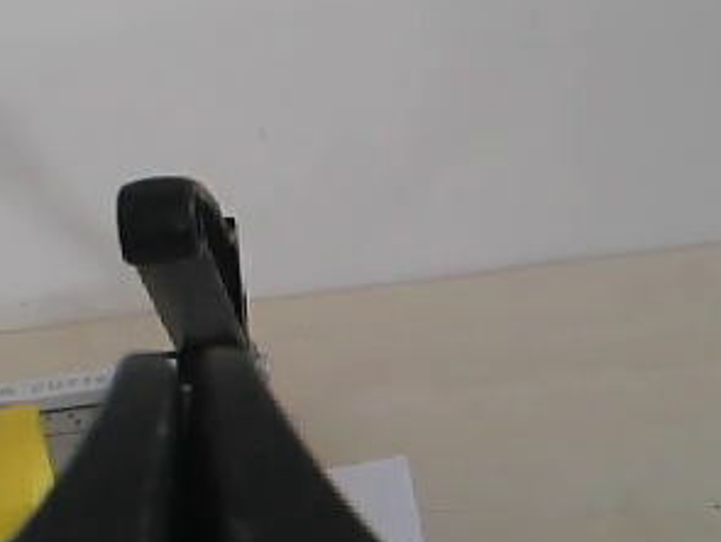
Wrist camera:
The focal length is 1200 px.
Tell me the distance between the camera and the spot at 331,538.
approx. 86 mm
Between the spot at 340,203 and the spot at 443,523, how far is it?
approx. 220 mm
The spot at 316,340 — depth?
approx. 649 mm
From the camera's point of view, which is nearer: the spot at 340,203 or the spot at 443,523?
the spot at 443,523
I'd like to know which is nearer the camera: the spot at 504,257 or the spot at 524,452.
the spot at 524,452
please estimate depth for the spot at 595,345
approx. 618 mm
